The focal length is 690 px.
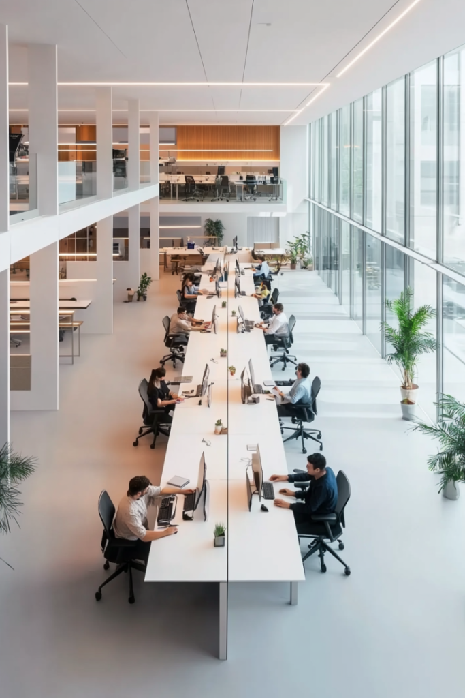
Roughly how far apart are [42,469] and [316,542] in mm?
3450

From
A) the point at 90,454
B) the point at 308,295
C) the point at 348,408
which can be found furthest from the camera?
the point at 308,295

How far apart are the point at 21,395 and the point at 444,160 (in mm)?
6503

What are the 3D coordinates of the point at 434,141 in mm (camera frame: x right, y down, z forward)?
(2575, -2649, 8812)

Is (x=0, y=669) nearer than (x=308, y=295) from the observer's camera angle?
Yes

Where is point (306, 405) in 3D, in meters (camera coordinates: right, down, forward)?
(0.90, 0.69, 8.43)

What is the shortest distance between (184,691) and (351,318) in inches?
481

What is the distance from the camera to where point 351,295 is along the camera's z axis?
16.2 meters

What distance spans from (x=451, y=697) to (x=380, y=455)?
3932mm

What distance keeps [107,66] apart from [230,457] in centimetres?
644

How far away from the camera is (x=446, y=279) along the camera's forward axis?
871 cm

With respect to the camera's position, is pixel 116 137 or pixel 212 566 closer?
pixel 212 566

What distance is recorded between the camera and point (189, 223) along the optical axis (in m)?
26.5

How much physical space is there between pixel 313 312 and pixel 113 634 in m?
12.3

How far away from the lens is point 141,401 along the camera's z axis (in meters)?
10.1

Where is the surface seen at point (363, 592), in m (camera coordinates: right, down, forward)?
(1.04, 1.93, 5.47)

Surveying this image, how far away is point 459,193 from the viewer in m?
8.01

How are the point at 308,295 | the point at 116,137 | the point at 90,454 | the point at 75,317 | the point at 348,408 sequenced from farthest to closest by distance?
the point at 116,137 → the point at 308,295 → the point at 75,317 → the point at 348,408 → the point at 90,454

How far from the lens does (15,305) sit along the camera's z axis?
1338 cm

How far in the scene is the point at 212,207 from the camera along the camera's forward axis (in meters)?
22.4

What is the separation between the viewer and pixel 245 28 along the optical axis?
7.24 metres

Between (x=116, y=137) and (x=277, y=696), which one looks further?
(x=116, y=137)

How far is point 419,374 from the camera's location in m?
10.4
